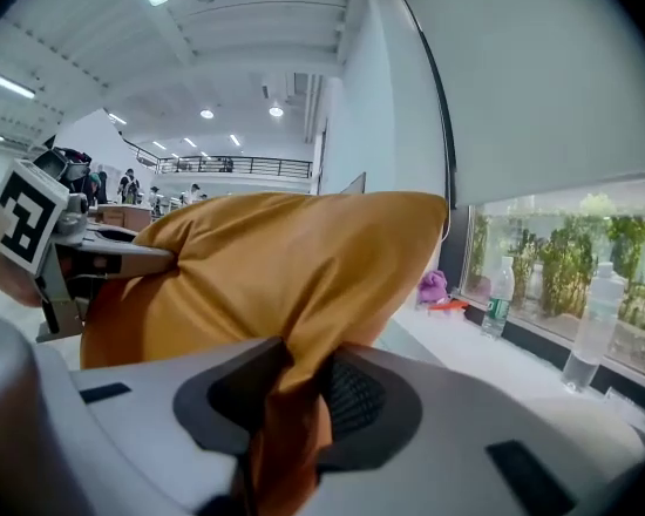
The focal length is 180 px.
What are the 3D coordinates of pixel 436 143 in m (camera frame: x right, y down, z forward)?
(0.485, -0.465, 0.603)

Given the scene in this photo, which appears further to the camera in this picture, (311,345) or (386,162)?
(386,162)

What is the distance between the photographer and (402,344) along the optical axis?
437 mm

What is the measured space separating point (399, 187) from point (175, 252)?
0.673 metres

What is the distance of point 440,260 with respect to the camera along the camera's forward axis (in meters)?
0.651

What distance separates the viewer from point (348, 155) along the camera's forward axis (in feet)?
4.184

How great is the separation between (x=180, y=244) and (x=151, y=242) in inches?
2.02

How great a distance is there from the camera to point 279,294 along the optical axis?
118 mm

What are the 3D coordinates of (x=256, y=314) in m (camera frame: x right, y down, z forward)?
(-0.047, 0.041, 0.118)

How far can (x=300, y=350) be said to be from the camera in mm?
100

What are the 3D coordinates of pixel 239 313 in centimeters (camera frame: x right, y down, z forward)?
(-6.1, 4.2, 12.1)

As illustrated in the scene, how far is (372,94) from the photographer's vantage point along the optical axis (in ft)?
2.519

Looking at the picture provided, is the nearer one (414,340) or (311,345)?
(311,345)

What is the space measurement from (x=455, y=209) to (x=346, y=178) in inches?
35.00

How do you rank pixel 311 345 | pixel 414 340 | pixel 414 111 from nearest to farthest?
pixel 311 345 < pixel 414 340 < pixel 414 111

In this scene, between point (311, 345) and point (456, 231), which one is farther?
point (456, 231)

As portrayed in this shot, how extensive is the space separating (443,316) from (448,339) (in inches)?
6.33

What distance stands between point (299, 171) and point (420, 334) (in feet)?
24.349

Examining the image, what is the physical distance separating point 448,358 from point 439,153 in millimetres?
734

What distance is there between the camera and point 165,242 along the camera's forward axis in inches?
6.46

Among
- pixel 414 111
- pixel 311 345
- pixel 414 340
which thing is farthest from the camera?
pixel 414 111

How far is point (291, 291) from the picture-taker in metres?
0.116

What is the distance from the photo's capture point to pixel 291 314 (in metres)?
0.112
